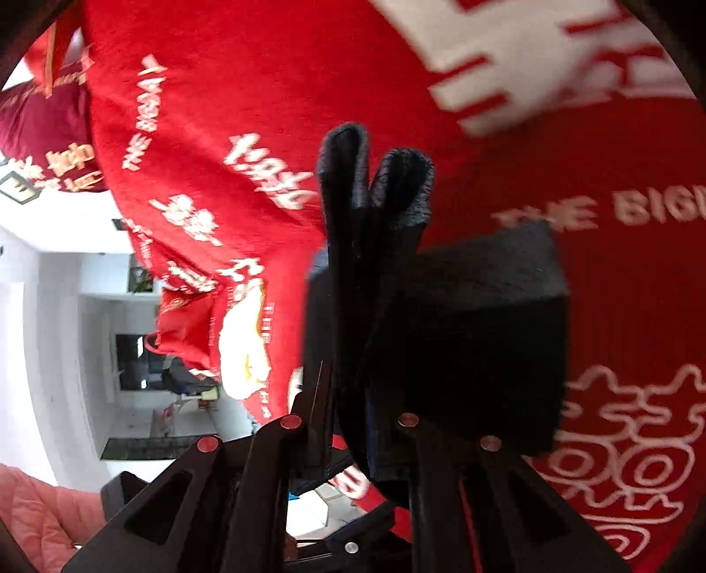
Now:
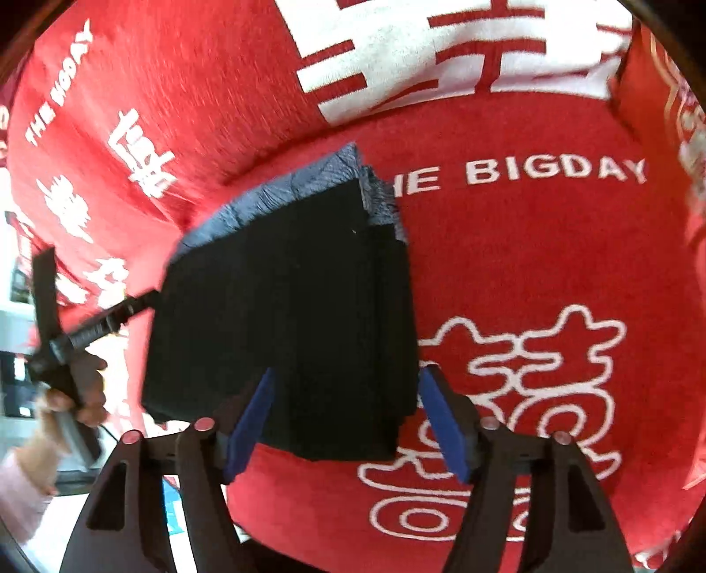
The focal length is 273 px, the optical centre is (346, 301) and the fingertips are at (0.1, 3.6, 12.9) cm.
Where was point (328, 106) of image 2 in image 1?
[471, 123]
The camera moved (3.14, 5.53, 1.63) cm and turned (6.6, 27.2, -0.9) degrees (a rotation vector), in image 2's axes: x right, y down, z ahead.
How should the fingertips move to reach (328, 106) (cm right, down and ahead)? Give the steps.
Match in image 1: (471, 123)
Lens distortion: too large to triangulate
Depth by eye ≈ 20.6 cm
Right of the camera ≈ -1.6 cm
Down from the camera ≈ -18.2 cm
From the fingertips = (right, down, depth) − fingertips = (-1.6, -18.2, 20.6) − (0.1, 3.6, 12.9) = (-1.7, -21.8, 7.7) cm
Between the fingers? no
